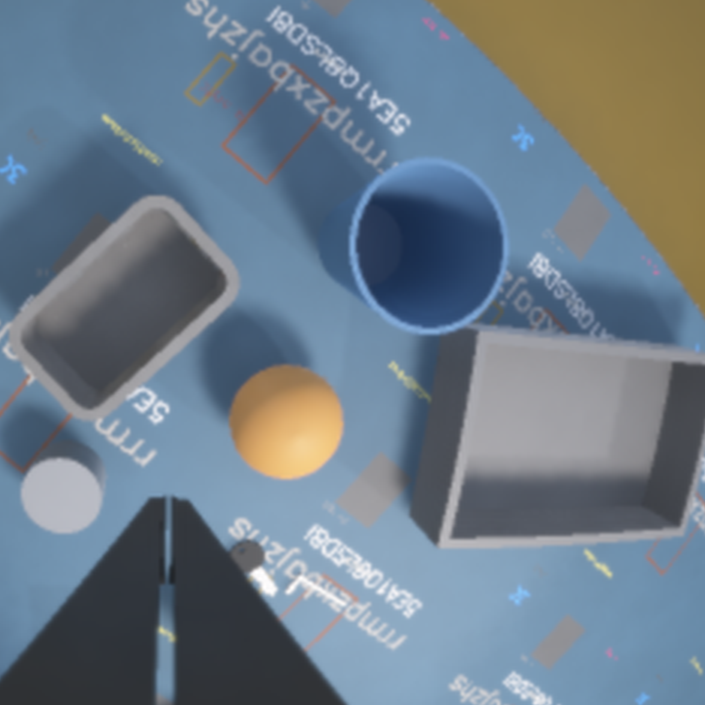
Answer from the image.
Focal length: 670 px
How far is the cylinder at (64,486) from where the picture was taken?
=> approximately 359 millimetres
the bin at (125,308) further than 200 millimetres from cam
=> yes
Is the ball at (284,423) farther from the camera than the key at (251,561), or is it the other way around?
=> the key
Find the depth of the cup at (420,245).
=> approximately 406 millimetres
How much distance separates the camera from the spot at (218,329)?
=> approximately 406 millimetres
